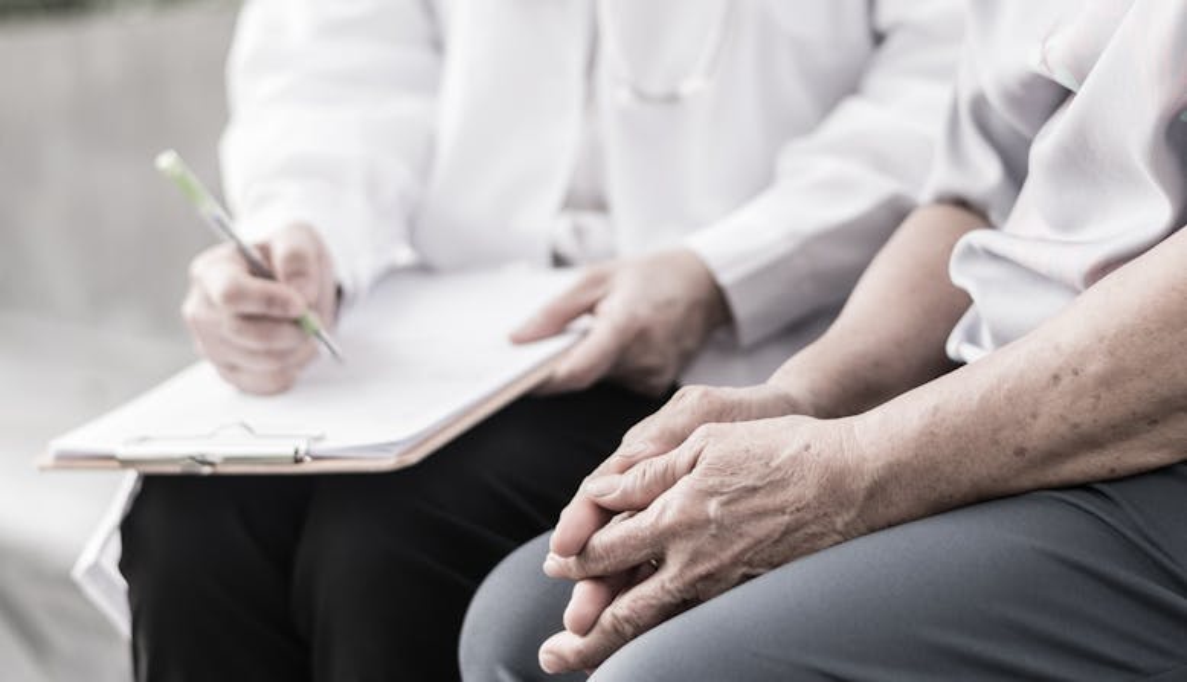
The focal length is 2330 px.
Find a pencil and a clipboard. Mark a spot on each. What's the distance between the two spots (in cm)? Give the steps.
Pencil: at (229, 234), depth ~ 128.6 cm
Clipboard: at (354, 400), depth ~ 125.0 cm
Offset in the image plane ~ 11.7 cm
Depth offset = 128.6 - 125.0 = 3.6 cm
Straight-line distance = sqrt(offset in the image plane**2 + depth offset**2) = sqrt(11.7**2 + 3.6**2) = 12.2 cm
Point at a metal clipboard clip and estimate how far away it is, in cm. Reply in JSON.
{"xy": [218, 449], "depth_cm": 119.9}
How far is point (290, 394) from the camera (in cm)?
128.0
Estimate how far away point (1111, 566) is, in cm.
98.8
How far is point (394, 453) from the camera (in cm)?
117.1
